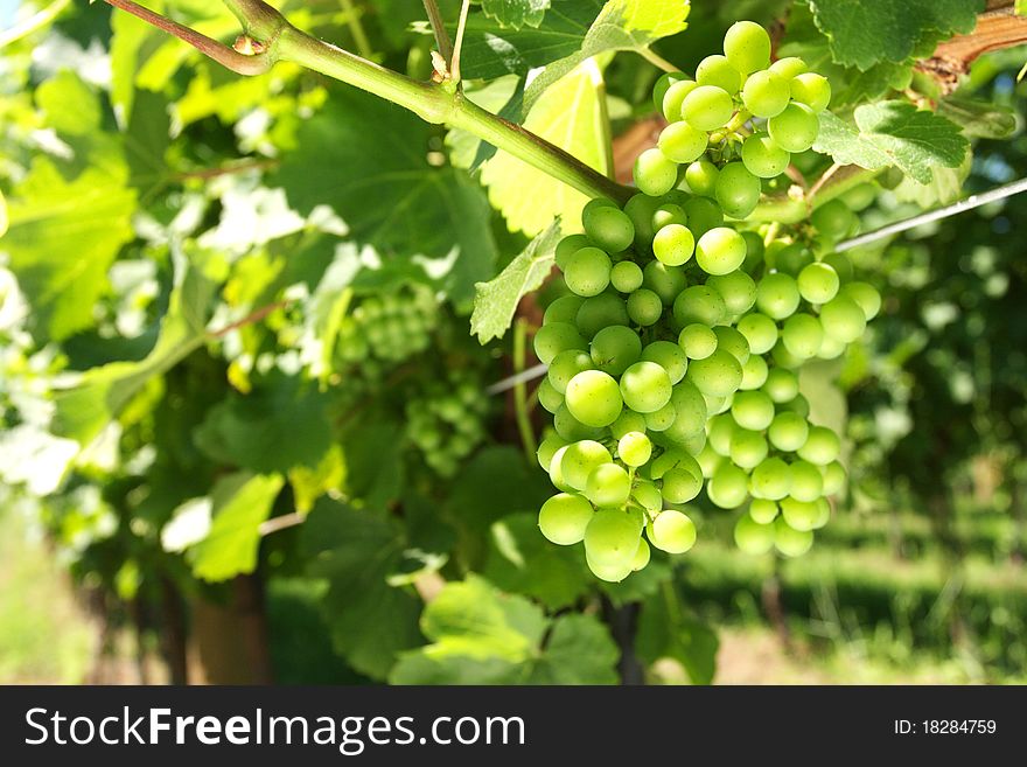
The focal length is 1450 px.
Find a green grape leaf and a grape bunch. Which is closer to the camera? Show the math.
Green grape leaf: pixel (391, 189), depth ≈ 65.0 cm
Grape bunch: pixel (698, 330), depth ≈ 40.2 cm
Comparison: 40.2 < 65.0
Closer: grape bunch
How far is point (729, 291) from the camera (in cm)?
41.9
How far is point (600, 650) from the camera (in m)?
0.643
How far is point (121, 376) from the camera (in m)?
0.684
